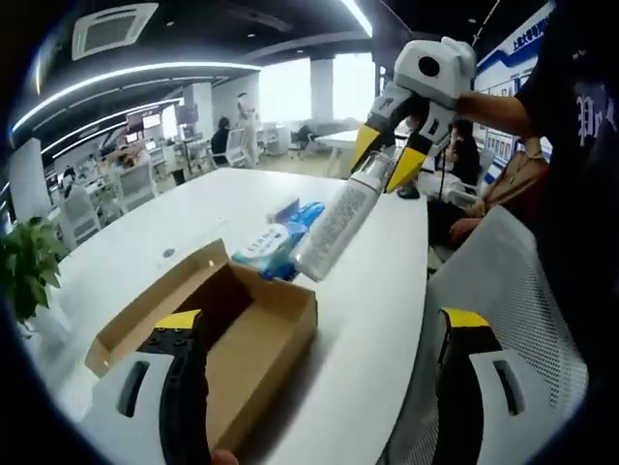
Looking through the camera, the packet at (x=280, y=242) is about 15 inches away.
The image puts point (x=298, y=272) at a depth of 16 inches.
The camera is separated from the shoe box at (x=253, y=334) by 11 inches.
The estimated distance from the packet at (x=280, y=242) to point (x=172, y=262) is 12 inches.
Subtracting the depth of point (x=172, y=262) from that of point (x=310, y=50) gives 137 inches.
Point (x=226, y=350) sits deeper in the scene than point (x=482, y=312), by 2 inches.
